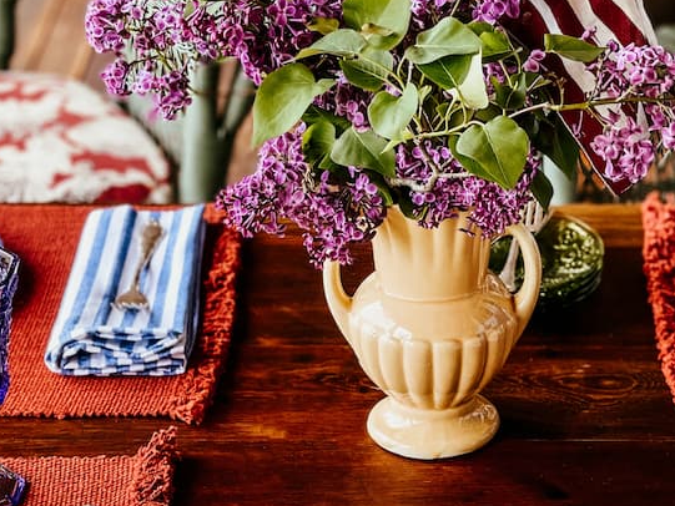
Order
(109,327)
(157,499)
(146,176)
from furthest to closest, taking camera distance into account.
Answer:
1. (146,176)
2. (109,327)
3. (157,499)

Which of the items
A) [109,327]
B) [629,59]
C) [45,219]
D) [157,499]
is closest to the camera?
[629,59]

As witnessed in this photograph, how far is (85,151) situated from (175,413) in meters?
0.92

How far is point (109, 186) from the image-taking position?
1.95 m

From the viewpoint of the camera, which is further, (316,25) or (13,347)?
(13,347)

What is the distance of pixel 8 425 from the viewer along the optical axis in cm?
114

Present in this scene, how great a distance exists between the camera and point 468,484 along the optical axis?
41.4 inches

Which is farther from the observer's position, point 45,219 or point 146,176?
point 146,176

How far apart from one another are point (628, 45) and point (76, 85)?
137cm

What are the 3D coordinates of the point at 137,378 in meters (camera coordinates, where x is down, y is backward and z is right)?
(0.10, -1.20, -0.16)

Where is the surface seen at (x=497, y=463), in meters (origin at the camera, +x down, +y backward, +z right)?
(0.16, -1.08, 0.12)

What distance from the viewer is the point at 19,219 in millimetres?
1462

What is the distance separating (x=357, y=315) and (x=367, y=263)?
0.59ft

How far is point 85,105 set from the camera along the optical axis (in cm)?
212

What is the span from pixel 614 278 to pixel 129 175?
0.84 meters

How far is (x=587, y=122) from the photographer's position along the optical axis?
1.00m

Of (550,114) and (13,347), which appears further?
(13,347)

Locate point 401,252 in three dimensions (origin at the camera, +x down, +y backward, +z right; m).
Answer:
(0.00, -1.03, 0.05)

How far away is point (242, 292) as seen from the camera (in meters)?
1.34

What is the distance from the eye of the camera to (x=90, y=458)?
1.09 m

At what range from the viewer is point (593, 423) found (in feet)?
3.68

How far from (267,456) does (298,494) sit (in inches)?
2.3

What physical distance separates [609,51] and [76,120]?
1285 mm
